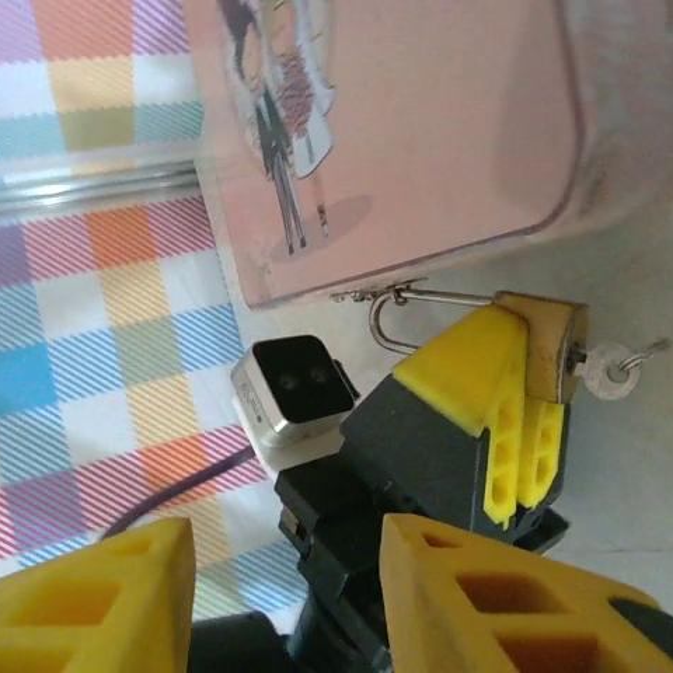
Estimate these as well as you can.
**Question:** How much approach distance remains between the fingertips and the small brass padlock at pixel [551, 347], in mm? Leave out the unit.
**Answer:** 72

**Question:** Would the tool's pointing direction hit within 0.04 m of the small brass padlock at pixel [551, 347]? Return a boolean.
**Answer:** False

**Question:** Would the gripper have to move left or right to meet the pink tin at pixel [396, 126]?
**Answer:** right

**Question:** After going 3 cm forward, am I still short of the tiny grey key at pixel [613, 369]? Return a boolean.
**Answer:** True

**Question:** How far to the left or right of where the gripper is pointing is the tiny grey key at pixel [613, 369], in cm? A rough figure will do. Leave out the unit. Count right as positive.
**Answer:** +10

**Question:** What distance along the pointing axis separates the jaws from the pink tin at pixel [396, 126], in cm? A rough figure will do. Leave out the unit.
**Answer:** 8

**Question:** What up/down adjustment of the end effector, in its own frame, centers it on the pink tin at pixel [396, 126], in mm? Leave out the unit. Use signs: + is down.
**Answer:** -59

